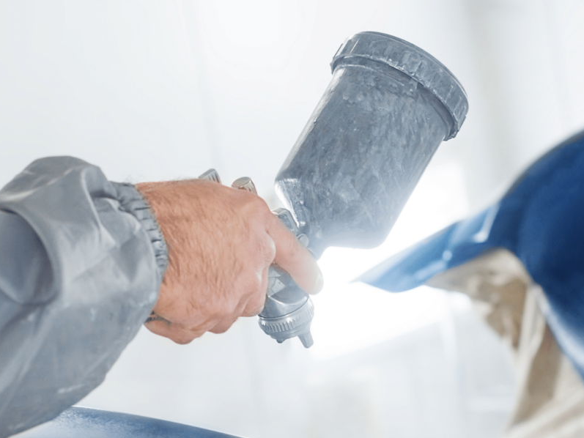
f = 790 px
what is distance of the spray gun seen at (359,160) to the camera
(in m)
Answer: 0.593 m.
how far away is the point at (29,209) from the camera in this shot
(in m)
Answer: 0.474 m.
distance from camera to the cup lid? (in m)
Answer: 0.599 m.
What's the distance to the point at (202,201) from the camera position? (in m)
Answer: 0.555 m.
